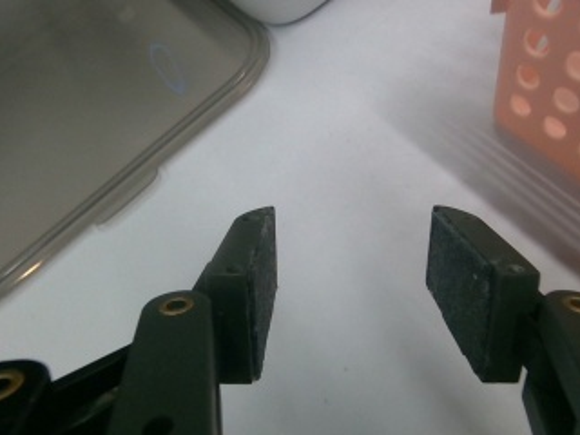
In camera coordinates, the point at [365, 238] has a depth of 6.5in.
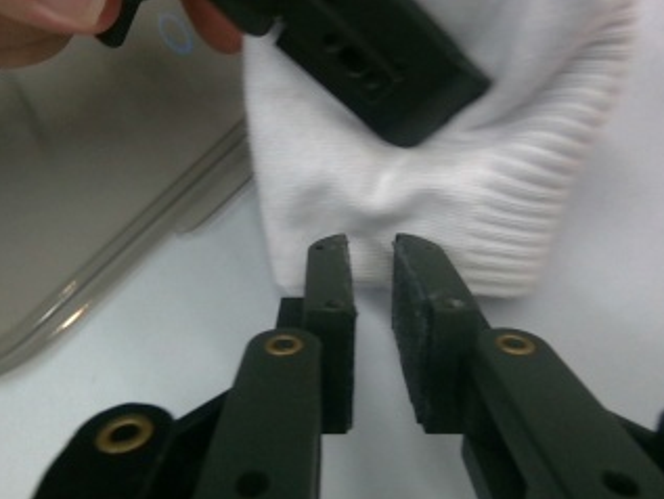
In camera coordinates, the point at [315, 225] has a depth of 3.8in.
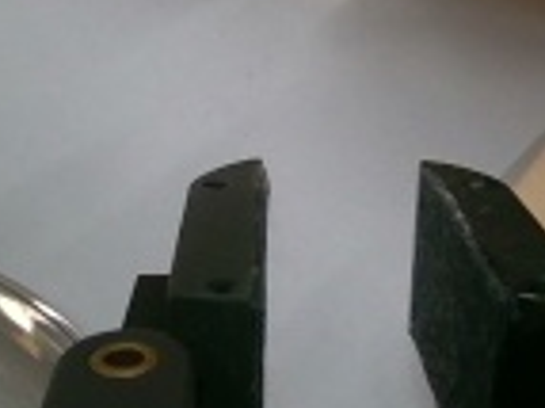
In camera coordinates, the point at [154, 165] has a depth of 6.3in.
